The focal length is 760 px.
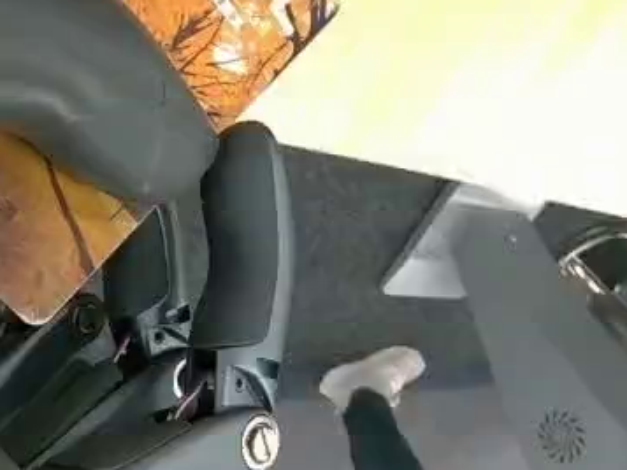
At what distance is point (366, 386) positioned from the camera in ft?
6.333

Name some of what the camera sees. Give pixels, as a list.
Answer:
- orange hotel card (165, 4)

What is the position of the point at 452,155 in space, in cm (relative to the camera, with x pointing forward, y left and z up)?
(36.3, -6.2, 3.6)

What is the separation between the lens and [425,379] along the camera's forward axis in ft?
7.126

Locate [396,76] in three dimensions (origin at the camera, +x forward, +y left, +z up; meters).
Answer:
(0.314, -0.032, 0.063)

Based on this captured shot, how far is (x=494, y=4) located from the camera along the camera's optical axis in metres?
0.314

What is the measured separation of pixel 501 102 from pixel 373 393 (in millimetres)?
1632

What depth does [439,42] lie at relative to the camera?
1.030ft

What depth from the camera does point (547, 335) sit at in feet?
4.740

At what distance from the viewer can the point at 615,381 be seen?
1.405m

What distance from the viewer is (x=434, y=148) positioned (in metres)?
0.354

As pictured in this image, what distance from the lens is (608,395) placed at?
135.8 centimetres
